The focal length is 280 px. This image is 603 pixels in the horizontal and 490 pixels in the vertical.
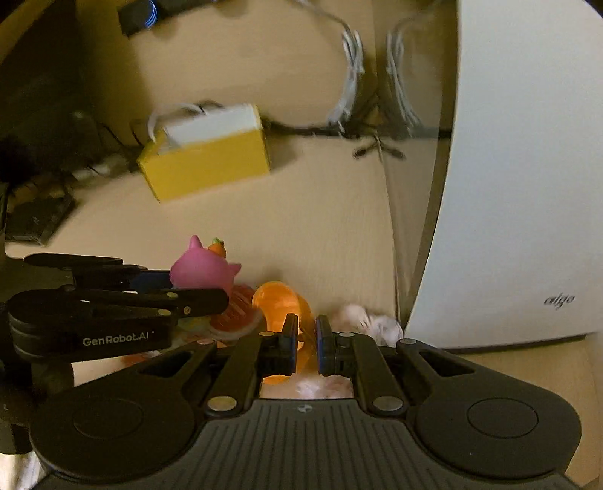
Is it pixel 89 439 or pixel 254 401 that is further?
pixel 254 401

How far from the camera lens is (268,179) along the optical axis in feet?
1.473

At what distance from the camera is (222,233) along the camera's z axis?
0.371 metres

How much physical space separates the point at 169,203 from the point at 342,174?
29.1 cm

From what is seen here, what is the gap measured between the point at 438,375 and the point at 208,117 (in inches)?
22.79

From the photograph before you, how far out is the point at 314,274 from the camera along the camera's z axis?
0.302 m

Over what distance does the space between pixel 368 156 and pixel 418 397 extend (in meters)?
0.458

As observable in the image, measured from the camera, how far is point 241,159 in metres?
0.430

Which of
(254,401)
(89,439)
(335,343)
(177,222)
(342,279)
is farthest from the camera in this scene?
(177,222)

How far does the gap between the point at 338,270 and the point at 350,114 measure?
35.1cm

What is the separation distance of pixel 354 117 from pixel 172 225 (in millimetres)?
383

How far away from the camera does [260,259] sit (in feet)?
1.076

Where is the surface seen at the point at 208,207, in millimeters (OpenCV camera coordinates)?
(-143, -79, 417)

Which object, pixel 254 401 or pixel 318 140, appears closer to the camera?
pixel 254 401

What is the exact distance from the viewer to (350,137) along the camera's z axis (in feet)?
1.701

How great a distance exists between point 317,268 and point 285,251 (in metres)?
0.046

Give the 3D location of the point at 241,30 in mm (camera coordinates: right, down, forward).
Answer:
(-117, -436, 408)

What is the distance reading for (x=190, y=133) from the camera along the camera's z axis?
0.509 metres

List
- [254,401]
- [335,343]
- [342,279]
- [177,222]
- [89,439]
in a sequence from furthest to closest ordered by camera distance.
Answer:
1. [177,222]
2. [342,279]
3. [335,343]
4. [254,401]
5. [89,439]

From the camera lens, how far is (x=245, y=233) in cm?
36.4

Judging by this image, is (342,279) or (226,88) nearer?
(342,279)

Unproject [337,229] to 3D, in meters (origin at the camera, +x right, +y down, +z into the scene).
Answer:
(0.043, -0.036, 0.346)

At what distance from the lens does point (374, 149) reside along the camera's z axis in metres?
0.479
